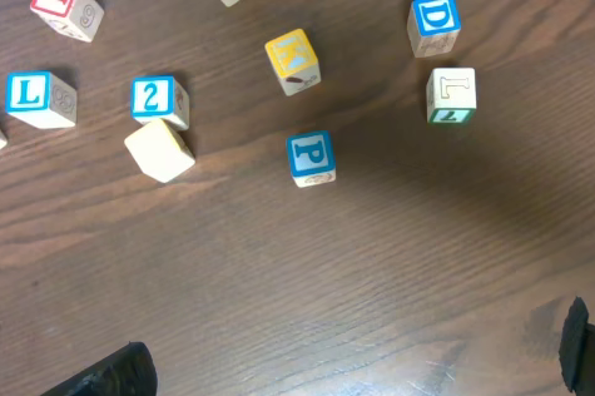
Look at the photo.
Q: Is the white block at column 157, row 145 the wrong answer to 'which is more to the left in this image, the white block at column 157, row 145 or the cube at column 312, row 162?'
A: no
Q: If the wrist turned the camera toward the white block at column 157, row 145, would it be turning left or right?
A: left
